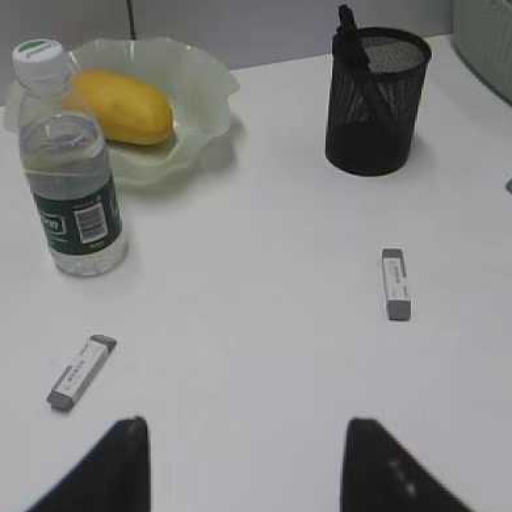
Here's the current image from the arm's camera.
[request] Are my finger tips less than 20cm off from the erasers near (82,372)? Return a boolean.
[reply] False
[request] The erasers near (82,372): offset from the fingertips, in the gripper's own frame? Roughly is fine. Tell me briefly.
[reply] It's 10cm to the left, 13cm down and 28cm forward.
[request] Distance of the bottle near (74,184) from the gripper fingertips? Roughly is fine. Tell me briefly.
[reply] It measures 36cm.
